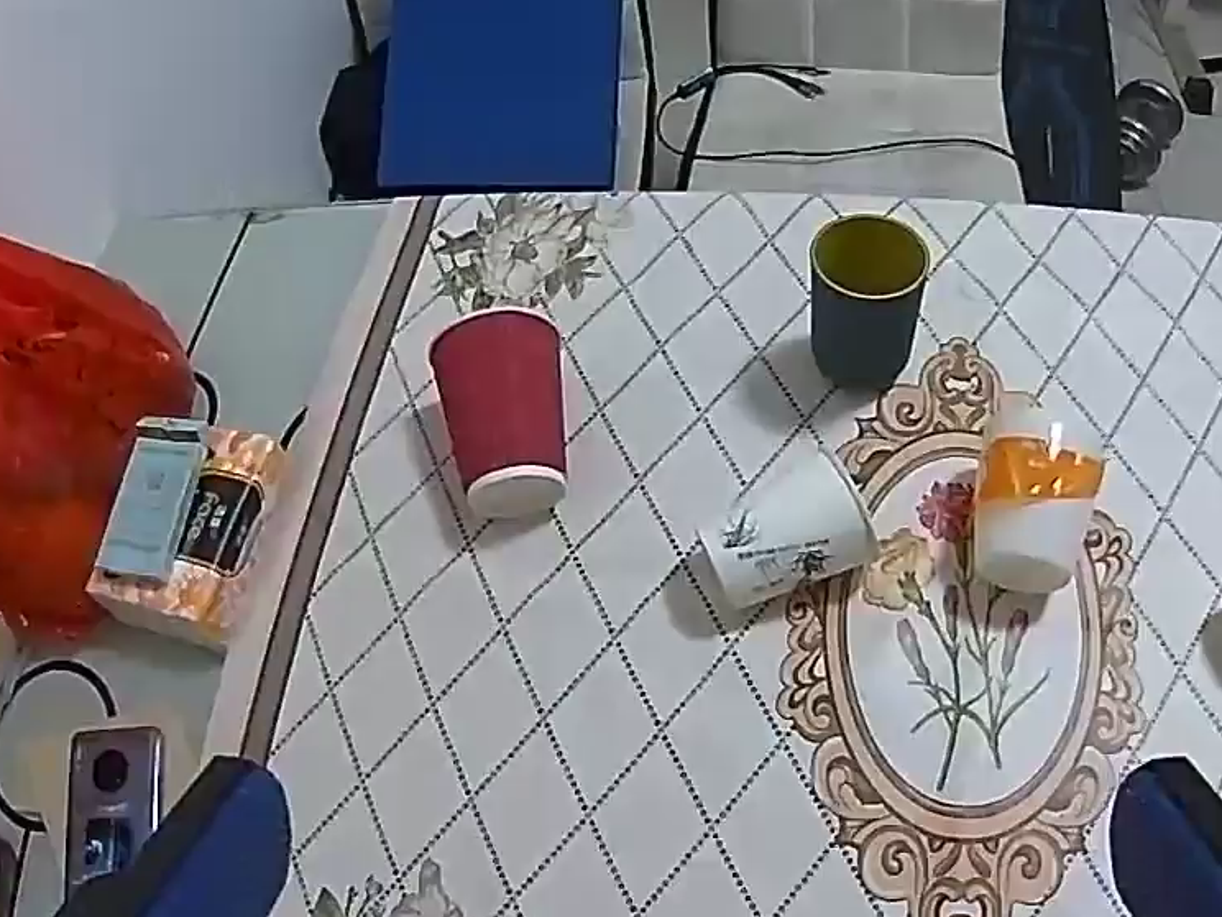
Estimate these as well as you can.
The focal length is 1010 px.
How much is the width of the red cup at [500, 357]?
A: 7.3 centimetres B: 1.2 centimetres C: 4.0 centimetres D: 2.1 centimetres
A
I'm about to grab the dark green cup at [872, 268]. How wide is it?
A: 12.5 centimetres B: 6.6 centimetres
B
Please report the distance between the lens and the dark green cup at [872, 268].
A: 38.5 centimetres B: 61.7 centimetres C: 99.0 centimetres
B
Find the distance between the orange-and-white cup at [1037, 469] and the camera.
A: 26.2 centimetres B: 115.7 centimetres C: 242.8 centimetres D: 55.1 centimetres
D
